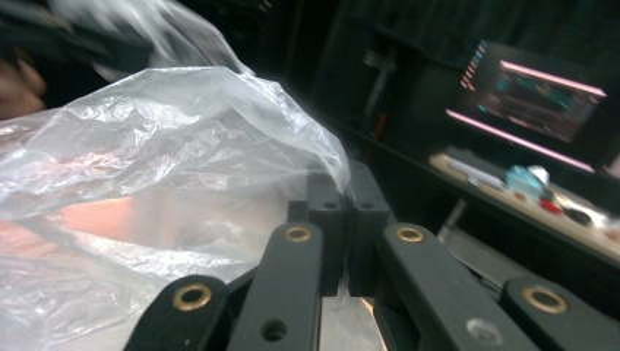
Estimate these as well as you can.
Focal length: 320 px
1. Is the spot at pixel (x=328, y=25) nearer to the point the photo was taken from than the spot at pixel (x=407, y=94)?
yep
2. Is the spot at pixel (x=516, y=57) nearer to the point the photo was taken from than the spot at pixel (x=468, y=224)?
yep
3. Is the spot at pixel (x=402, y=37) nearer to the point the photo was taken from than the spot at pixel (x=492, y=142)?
nope
